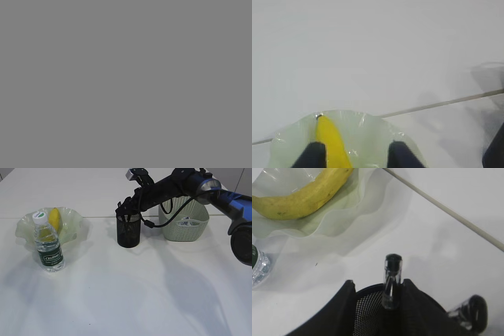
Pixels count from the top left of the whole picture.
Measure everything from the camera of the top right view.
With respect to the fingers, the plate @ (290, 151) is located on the left.
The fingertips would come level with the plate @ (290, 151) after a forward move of 28.8 centimetres.
